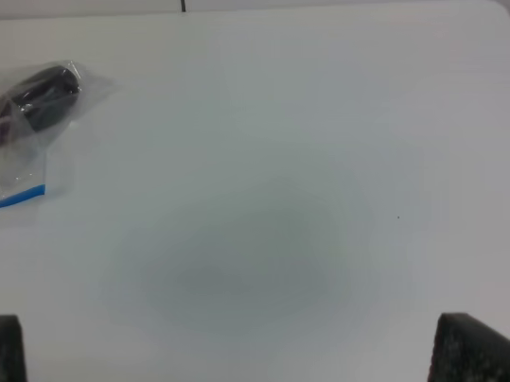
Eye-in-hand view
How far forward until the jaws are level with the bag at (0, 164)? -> Approx. 39.7cm.
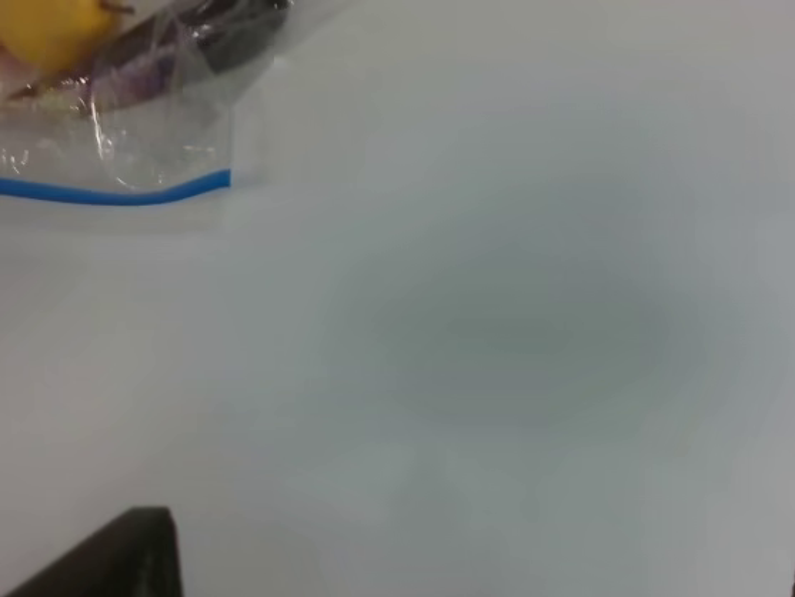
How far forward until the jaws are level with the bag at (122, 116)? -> Approx. 39.7cm.
